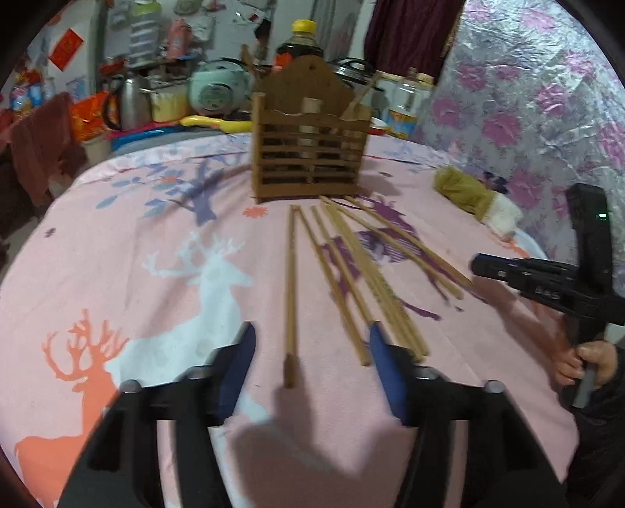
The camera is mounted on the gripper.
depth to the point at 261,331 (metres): 0.163
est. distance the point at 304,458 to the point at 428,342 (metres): 0.131
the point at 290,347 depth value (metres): 0.158
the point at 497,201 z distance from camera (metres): 0.331
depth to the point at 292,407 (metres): 0.127
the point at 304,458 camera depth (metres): 0.104
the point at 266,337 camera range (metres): 0.160
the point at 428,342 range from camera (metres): 0.175
